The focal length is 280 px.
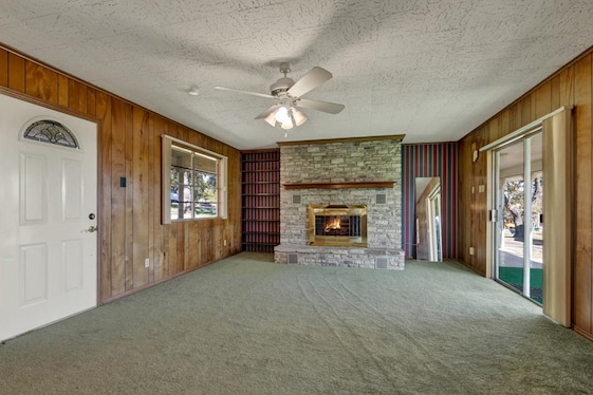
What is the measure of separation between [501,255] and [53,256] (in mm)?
7329

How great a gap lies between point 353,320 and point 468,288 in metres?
2.05

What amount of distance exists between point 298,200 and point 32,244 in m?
4.26

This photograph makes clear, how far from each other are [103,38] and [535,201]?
4.93m

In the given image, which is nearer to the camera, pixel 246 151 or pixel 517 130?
pixel 517 130

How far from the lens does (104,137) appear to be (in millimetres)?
3208

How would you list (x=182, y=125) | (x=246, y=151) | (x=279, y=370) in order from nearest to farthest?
(x=279, y=370)
(x=182, y=125)
(x=246, y=151)

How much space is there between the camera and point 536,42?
7.60 ft

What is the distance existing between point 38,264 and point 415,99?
4.44 meters

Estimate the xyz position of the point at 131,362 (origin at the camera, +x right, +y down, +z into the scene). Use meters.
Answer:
(-1.22, 1.22, 2.00)

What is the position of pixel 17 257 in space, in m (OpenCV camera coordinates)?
(-2.45, 0.53, 2.37)

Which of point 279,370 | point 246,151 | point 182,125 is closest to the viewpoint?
point 279,370

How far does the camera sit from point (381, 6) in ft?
6.17

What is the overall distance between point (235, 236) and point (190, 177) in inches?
81.0

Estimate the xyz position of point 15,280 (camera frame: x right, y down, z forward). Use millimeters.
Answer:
(-2450, 724, 2349)

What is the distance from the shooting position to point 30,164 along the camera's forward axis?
2471mm

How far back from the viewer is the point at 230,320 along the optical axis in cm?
277

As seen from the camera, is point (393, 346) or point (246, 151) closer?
point (393, 346)

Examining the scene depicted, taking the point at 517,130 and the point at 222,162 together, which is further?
the point at 222,162

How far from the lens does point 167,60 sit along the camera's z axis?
2.53 metres

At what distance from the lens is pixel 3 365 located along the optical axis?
192 cm

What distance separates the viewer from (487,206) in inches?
176

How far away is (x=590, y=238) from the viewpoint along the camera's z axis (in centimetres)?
246
